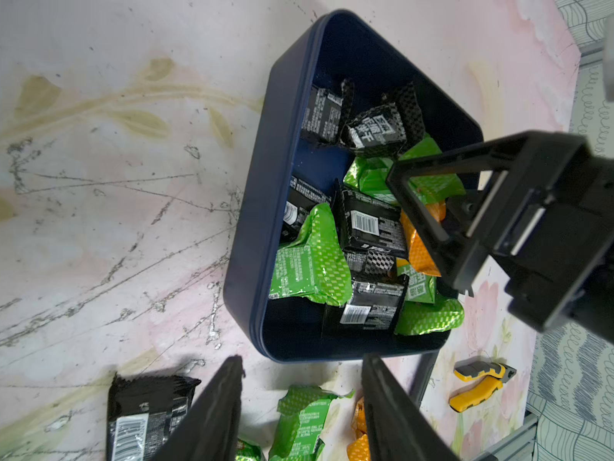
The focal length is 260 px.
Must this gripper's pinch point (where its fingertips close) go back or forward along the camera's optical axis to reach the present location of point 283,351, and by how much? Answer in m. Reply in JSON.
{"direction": "forward", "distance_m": 0.050}

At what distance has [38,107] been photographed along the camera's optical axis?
0.119 metres

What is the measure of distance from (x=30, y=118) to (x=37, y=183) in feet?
0.092

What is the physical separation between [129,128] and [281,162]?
0.286 feet

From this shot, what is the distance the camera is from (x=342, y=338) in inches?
7.68

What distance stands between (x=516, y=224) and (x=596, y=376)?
0.679 metres

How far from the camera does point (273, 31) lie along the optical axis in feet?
0.582

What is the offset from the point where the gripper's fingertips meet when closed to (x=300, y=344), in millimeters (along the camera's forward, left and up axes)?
(69, 3, -19)

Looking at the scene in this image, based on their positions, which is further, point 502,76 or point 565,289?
point 502,76

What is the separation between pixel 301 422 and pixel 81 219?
7.66 inches

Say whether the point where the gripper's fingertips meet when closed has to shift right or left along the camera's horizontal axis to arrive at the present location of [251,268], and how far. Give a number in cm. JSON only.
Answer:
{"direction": "left", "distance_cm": 2.9}

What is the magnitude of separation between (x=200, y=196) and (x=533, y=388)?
2.588 ft

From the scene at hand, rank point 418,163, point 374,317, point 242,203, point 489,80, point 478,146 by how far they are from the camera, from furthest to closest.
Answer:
1. point 489,80
2. point 374,317
3. point 242,203
4. point 418,163
5. point 478,146

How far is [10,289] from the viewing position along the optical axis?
0.121 metres

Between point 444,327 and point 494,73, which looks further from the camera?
point 494,73

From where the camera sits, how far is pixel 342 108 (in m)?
0.190

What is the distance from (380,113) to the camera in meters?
0.198

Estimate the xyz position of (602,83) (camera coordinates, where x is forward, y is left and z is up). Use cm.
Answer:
(54.9, -62.3, 28.9)

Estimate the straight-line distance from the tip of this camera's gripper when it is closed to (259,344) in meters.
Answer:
0.041

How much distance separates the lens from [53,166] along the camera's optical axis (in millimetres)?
124

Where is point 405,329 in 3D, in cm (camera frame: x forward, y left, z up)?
(22.8, -8.5, -8.0)

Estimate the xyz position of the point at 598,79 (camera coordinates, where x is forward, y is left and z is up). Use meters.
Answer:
(0.555, -0.621, 0.301)

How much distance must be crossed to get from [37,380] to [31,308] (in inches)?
1.39

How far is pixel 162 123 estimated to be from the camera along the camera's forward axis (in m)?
0.147

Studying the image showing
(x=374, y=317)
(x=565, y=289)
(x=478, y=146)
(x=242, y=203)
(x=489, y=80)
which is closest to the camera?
(x=565, y=289)

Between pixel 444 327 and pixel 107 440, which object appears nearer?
pixel 107 440

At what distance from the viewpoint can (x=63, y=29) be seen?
12.1 centimetres
